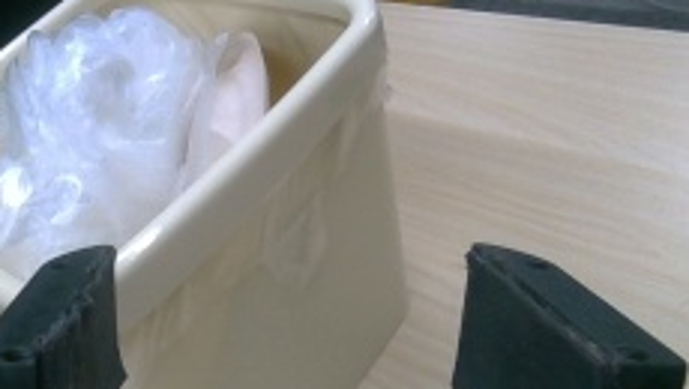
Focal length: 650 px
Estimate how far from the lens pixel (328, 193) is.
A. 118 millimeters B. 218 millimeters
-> B. 218 millimeters
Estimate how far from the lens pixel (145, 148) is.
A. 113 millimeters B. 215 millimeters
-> B. 215 millimeters
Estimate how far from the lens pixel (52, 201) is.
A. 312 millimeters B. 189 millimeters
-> B. 189 millimeters
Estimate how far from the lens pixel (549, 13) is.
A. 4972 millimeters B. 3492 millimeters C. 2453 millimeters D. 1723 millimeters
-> D. 1723 millimeters
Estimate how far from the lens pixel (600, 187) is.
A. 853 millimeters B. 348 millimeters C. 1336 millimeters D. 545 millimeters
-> B. 348 millimeters
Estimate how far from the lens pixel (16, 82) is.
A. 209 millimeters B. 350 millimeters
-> A. 209 millimeters
